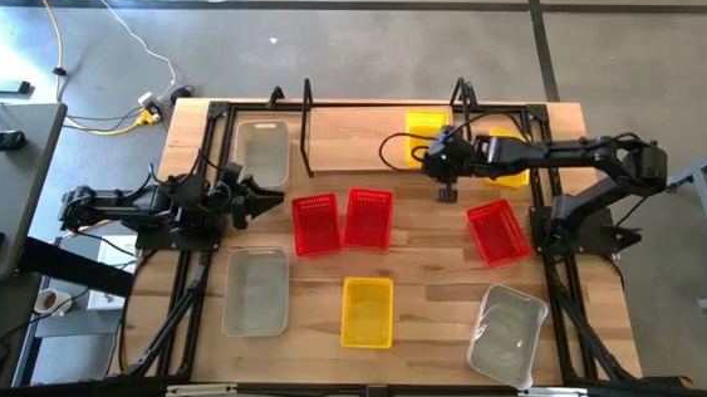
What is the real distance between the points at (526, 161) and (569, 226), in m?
0.261
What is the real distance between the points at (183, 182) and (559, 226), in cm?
81.7
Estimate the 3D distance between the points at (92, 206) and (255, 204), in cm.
34.4
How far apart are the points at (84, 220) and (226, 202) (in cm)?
33.0
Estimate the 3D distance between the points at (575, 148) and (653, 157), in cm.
12.2
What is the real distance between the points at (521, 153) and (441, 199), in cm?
23.3
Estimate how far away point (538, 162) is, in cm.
74.7
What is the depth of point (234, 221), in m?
0.809
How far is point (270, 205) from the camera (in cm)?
88.1
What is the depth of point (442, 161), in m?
0.900
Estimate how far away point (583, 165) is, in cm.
70.9
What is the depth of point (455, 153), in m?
0.814
